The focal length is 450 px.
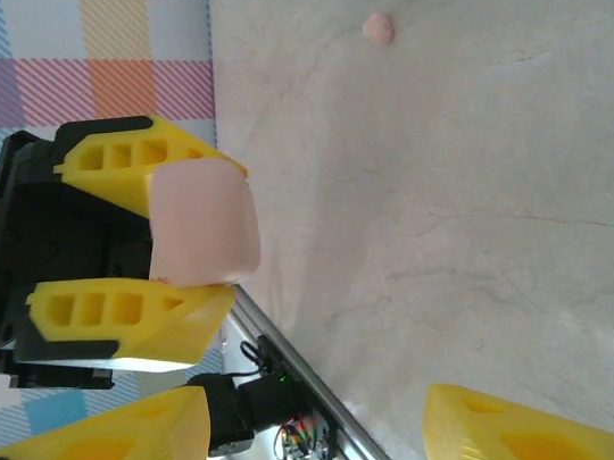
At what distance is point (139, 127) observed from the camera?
0.16 m

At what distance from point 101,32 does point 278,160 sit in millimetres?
338

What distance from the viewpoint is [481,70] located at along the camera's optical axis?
0.815 feet

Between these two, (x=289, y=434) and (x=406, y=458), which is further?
(x=289, y=434)

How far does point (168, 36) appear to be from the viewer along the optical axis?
0.66 metres

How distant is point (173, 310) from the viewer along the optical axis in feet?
0.45

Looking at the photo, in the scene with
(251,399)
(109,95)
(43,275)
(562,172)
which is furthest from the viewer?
(109,95)

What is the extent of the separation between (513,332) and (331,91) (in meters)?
0.24

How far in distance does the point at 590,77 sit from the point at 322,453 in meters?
0.45

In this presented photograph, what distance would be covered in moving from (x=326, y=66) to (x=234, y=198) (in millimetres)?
286

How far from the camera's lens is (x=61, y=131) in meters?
0.17

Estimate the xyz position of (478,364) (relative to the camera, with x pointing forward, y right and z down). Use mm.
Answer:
(283, 110, 86)

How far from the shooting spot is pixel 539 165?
22.6 centimetres

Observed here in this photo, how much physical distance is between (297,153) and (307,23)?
122 millimetres

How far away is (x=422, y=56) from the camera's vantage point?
0.29m

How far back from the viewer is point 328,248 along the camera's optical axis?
43.2 centimetres

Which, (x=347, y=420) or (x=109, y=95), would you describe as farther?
(x=109, y=95)

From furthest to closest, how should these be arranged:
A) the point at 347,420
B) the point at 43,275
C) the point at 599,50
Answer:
the point at 347,420, the point at 599,50, the point at 43,275

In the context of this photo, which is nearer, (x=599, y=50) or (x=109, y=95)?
(x=599, y=50)

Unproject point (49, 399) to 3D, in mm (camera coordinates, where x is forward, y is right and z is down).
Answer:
(675, -396, 261)

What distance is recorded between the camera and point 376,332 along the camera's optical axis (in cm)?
37.9

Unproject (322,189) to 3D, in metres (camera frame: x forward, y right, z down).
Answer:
(0.424, 0.014, -0.038)

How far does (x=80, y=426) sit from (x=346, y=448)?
0.45 meters
